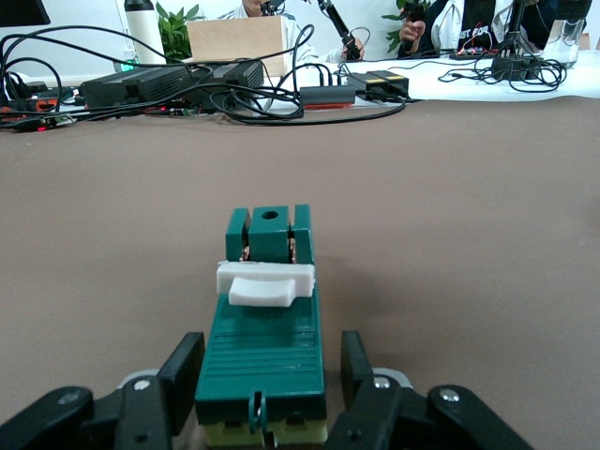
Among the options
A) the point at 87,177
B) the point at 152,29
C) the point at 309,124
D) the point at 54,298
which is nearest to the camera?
the point at 54,298

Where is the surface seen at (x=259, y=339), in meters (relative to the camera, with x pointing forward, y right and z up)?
(0.137, -0.016, -0.042)

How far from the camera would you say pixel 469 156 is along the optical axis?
372mm

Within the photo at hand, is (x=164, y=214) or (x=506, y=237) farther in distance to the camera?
(x=164, y=214)

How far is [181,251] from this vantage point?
248mm

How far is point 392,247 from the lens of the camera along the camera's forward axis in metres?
0.24

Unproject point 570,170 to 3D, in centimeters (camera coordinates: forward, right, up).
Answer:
(32.6, 24.3, 5.3)

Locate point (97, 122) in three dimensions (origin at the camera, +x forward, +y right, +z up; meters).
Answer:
(0.603, -0.343, 0.179)

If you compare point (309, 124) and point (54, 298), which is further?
point (309, 124)

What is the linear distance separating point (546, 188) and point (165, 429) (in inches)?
12.81

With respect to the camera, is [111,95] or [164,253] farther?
[111,95]

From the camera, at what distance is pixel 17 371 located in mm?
168

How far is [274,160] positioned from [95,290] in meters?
0.23

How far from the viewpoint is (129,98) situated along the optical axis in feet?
2.12

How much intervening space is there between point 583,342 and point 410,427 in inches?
4.43

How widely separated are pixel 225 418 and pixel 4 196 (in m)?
0.36

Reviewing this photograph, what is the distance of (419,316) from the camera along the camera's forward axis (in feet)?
0.60

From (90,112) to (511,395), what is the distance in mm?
700

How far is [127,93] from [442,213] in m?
0.60

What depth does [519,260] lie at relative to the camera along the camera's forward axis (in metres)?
0.22

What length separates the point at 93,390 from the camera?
15.6 cm

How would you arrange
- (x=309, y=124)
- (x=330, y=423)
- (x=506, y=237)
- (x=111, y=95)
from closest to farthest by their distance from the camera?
1. (x=330, y=423)
2. (x=506, y=237)
3. (x=309, y=124)
4. (x=111, y=95)

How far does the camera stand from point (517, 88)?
2.166 feet
